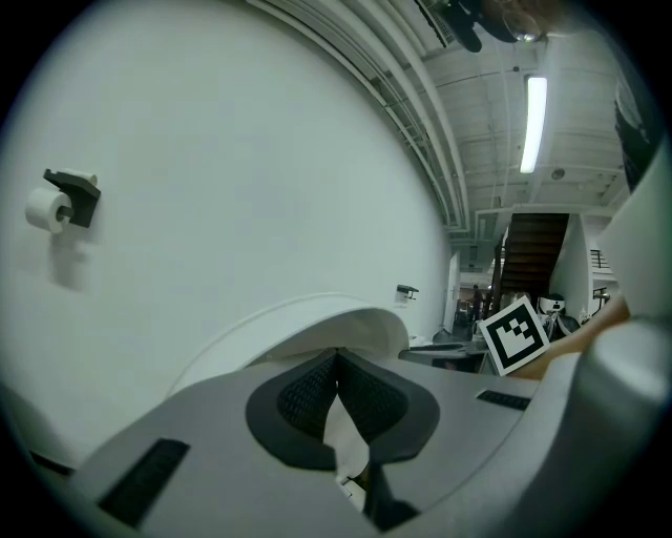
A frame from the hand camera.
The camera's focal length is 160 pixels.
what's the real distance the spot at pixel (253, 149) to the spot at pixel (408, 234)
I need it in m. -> 1.32 meters
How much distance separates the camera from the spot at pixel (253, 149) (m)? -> 0.42 meters
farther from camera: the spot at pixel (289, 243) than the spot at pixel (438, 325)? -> no
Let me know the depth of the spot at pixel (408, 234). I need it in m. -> 1.33 meters
